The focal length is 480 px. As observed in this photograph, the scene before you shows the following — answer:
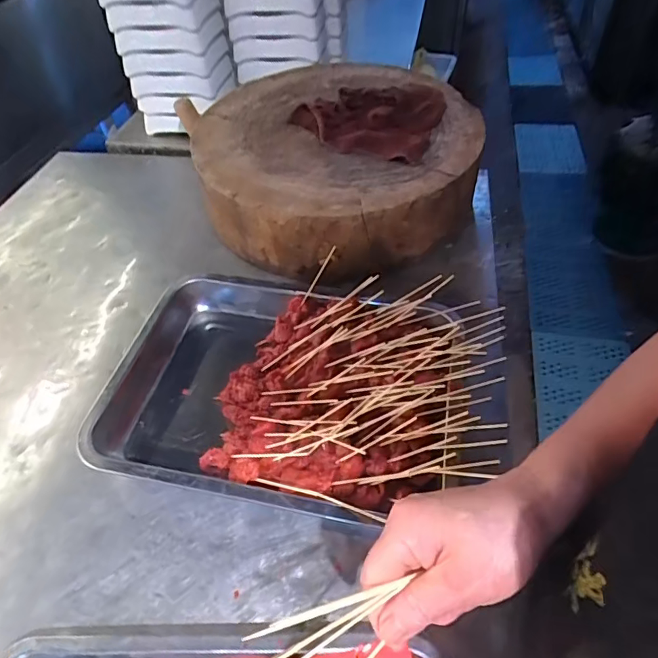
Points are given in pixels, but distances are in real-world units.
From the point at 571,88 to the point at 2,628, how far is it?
265.4 cm

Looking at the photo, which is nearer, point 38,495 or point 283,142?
point 38,495

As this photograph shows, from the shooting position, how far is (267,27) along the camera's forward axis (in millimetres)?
786

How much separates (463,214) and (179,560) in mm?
517

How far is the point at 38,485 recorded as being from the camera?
1.545ft

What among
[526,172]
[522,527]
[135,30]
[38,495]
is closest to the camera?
[522,527]

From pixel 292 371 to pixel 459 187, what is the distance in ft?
1.029

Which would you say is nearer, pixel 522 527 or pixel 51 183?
pixel 522 527

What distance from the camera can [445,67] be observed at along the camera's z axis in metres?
1.506

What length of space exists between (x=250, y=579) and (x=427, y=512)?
0.222 meters

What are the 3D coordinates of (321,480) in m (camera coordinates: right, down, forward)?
(-0.006, 0.133, 0.423)

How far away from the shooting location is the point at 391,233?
59.6 centimetres

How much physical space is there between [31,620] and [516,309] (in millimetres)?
1410

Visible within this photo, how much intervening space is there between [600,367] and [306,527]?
1.256 metres

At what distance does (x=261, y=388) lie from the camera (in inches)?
20.01

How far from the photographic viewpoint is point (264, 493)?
0.413 m

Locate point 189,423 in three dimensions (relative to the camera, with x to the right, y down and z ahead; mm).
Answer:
(-147, 100, 511)

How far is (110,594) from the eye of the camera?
0.406 metres

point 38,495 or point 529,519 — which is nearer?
point 529,519

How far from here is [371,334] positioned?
1.742ft

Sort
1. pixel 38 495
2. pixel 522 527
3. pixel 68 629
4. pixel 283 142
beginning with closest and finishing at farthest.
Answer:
pixel 522 527, pixel 68 629, pixel 38 495, pixel 283 142

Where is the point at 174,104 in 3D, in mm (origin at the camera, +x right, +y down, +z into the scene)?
(-256, -372, 803)

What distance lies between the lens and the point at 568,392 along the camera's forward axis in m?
1.356
